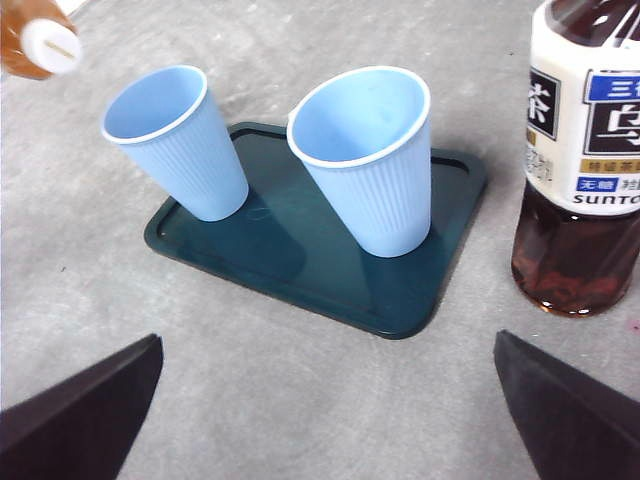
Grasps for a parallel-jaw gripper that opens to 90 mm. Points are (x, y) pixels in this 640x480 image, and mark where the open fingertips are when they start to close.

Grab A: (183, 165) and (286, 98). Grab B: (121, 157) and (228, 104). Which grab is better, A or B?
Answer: B

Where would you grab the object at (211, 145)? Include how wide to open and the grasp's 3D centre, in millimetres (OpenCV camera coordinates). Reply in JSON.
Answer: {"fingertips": [[123, 164], [224, 99]], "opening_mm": 90, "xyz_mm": [-116, -82, 343]}

